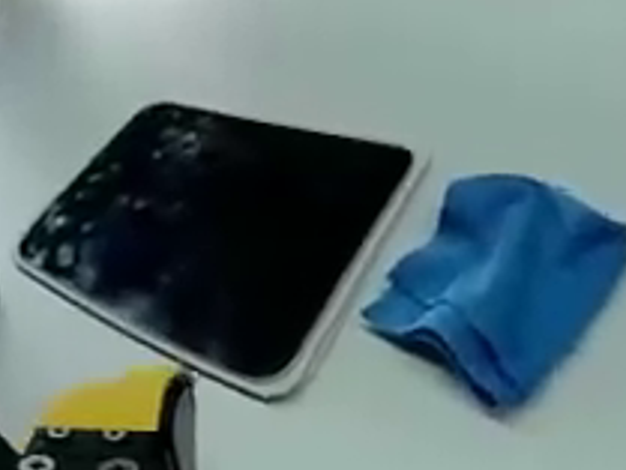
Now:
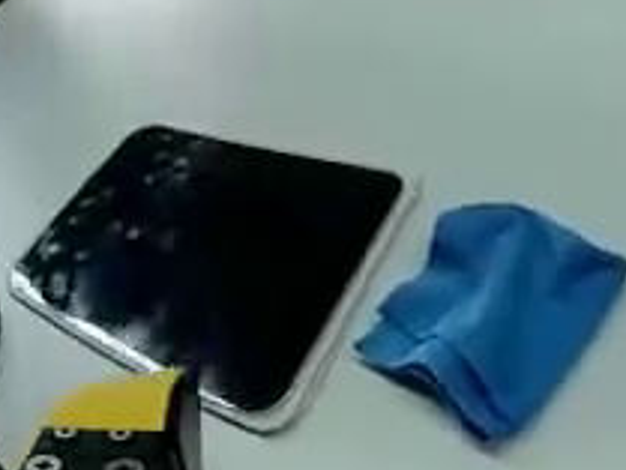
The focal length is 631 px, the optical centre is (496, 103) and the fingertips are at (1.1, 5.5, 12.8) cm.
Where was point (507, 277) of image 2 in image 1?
[516, 246]
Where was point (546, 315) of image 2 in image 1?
[555, 284]
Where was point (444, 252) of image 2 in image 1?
[454, 221]
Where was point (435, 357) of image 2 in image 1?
[445, 322]
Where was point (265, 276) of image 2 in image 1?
[272, 247]
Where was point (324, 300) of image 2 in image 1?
[332, 270]
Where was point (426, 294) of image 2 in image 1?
[435, 262]
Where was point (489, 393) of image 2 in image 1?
[498, 359]
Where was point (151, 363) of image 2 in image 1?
[154, 335]
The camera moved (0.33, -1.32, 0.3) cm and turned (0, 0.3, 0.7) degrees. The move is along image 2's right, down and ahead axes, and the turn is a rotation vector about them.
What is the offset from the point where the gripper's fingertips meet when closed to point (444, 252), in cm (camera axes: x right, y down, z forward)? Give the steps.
Same point in image 1: (454, 221)
Lens distortion: too large to triangulate
Estimated depth ~ 28.6 cm
Right of the camera ~ -2.4 cm
Down from the camera ~ 6.9 cm
Offset = (right, down, depth) - fingertips = (-2.4, 6.9, 28.6) - (1.1, 5.5, 12.8) = (-3.5, 1.4, 15.8) cm
Would the fingertips close on that exact spot? no
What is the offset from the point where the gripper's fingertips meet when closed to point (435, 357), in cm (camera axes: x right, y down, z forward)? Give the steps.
Same point in image 1: (445, 322)
Lens distortion: too large to triangulate
Estimated depth ~ 23.3 cm
Right of the camera ~ -2.4 cm
Down from the camera ~ 10.0 cm
Offset = (right, down, depth) - fingertips = (-2.4, 10.0, 23.3) - (1.1, 5.5, 12.8) = (-3.5, 4.5, 10.5) cm
Would the fingertips close on that exact spot? no
